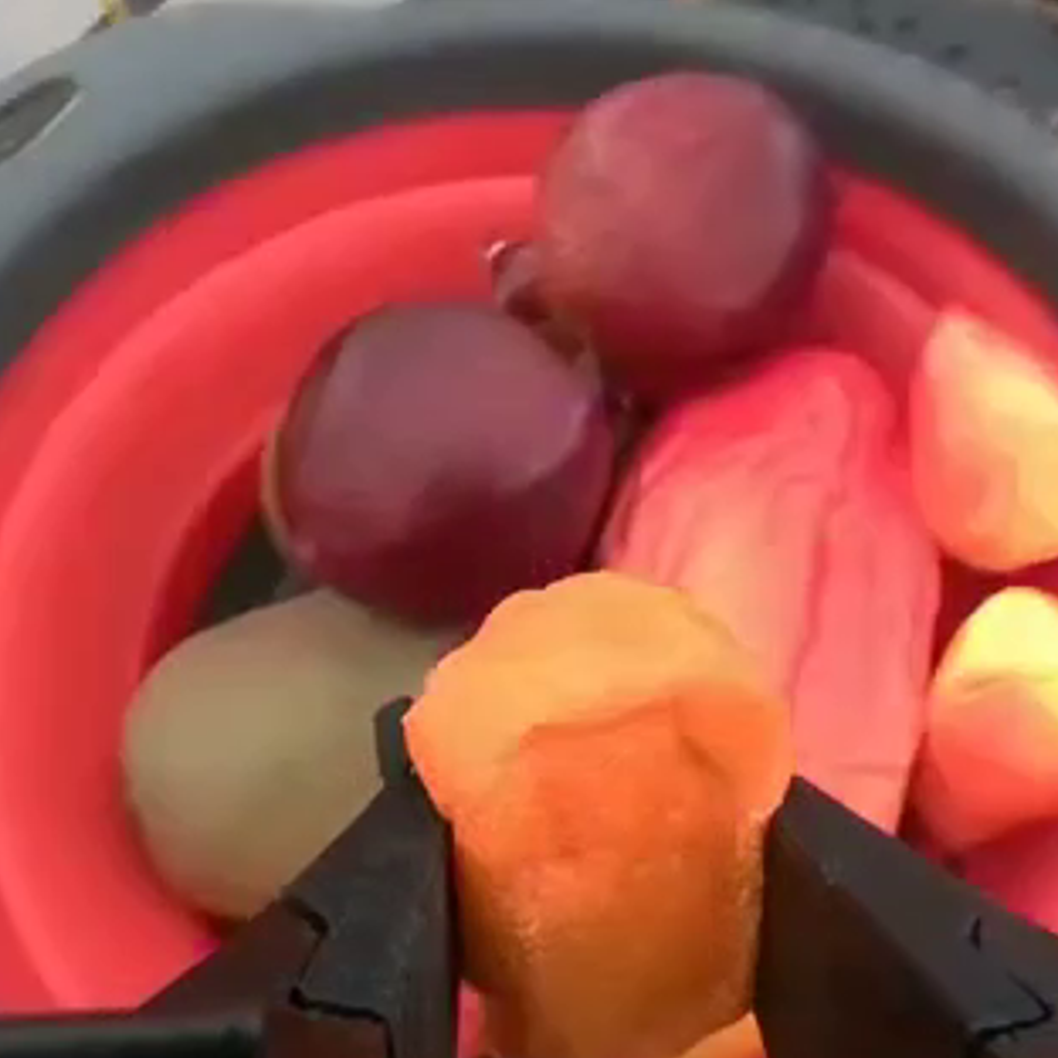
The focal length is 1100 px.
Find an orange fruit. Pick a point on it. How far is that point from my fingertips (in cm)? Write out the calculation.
Where the fingertips would meet: pixel (602, 803), depth ≈ 11.0 cm
Orange fruit: pixel (591, 822), depth ≈ 8.8 cm
Forward = object depth - fingertip depth = 8.8 - 11.0 = -2.2 cm
Right of the fingertips ≈ -0.3 cm
Down from the fingertips ≈ -0.2 cm
Straight-line distance = √(forward² + right² + down²) = √((-2.2)² + (-0.3)² + (-0.2)²) = 2.2 cm
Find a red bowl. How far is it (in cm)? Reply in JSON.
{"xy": [86, 500], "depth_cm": 17.5}
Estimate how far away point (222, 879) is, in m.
0.157
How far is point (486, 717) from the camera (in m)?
0.091
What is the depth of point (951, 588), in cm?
15.9
